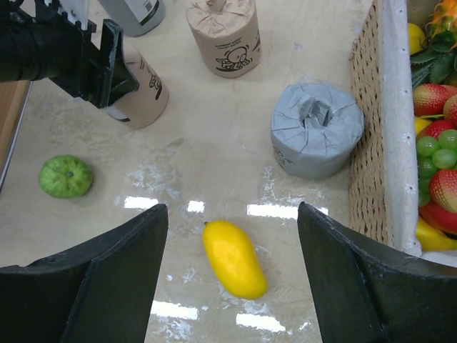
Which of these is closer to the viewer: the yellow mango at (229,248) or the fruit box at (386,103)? It's the fruit box.
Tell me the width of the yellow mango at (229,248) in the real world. Just about 6.2 centimetres.
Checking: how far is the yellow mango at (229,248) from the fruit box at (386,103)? ~25.0 centimetres
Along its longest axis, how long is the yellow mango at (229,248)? Around 11.2 centimetres long.
